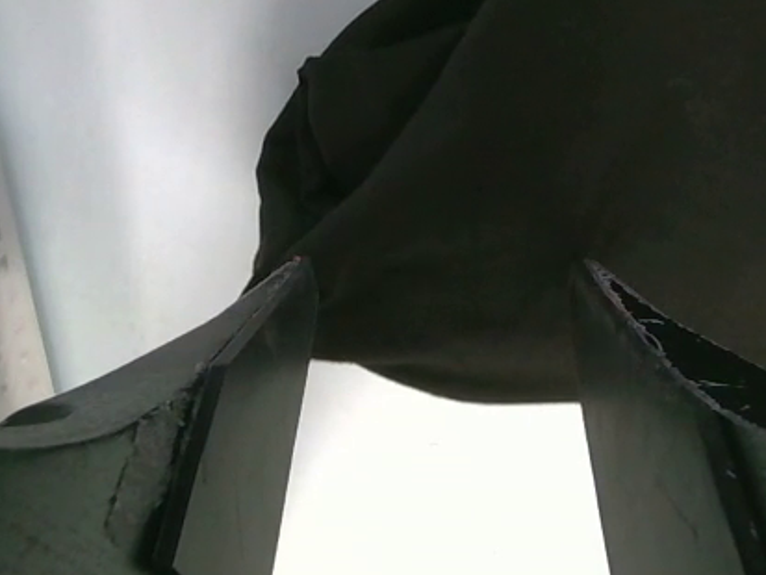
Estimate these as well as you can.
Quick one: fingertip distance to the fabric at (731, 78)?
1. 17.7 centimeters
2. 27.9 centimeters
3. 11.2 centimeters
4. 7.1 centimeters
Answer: 4
